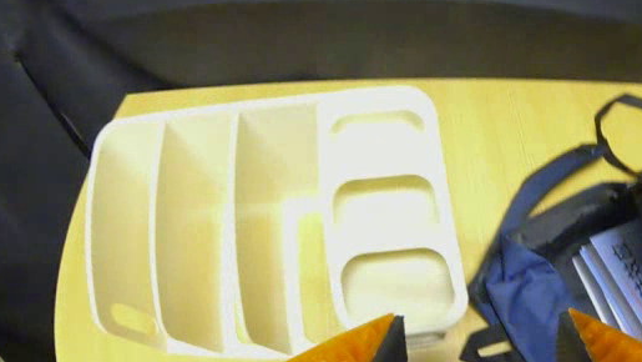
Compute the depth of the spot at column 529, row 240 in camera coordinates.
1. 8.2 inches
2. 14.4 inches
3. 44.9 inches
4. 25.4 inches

2. 14.4 inches

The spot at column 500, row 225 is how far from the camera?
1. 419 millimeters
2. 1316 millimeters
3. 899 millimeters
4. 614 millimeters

1. 419 millimeters

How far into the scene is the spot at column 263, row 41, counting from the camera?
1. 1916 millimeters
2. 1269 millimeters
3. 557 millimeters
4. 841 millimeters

3. 557 millimeters

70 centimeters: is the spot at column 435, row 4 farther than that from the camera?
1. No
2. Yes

1. No

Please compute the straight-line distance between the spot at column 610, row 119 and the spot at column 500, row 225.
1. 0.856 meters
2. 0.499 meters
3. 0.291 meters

3. 0.291 meters

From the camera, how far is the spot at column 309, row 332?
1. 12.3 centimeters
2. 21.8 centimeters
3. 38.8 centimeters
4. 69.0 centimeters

3. 38.8 centimeters

